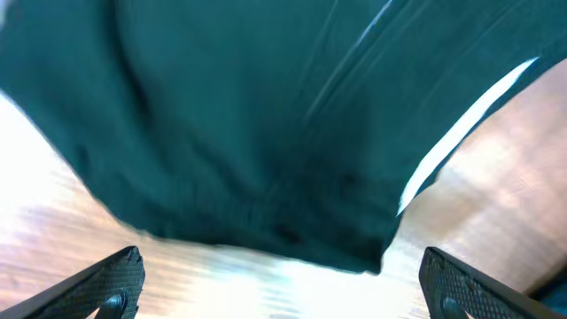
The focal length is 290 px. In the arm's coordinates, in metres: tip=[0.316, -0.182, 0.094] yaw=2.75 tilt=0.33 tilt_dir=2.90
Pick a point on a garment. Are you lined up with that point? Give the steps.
Garment: at (244, 118)
Going straight down, the gripper lands at: (231, 152)
Offset right in the picture ≈ 0.010 m
Offset up in the picture ≈ 0.020 m
Picture right, in the arm's axes = (cos(yaw), sin(yaw)) = (cos(2.75), sin(2.75)) = (-0.924, 0.382)
Picture up, in the arm's axes = (-sin(yaw), cos(yaw)) = (-0.382, -0.924)
Move = offset right · picture right + offset up · picture up = 0.010 · (-0.924, 0.382) + 0.020 · (-0.382, -0.924) = (-0.017, -0.015) m
New position = tip + move = (0.316, -0.182) + (-0.017, -0.015) = (0.299, -0.197) m
Length of the move = √((-0.017)² + (-0.015)²) = 0.023 m
Lined up (within 0.02 m)? 0.023 ≥ 0.02, so no
